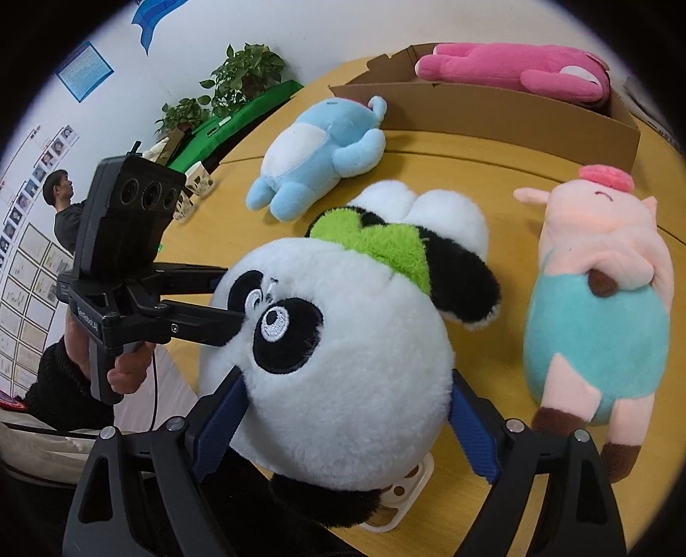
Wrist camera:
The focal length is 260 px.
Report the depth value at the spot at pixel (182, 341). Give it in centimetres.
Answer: 30.8 centimetres
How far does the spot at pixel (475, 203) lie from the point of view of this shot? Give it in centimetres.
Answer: 23.1 centimetres
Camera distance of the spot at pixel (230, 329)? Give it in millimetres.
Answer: 120 millimetres
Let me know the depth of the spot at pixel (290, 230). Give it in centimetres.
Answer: 31.3 centimetres
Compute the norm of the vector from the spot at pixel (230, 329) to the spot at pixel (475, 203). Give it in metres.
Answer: 0.243 metres
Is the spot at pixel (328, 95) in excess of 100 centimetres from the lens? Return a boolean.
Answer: false
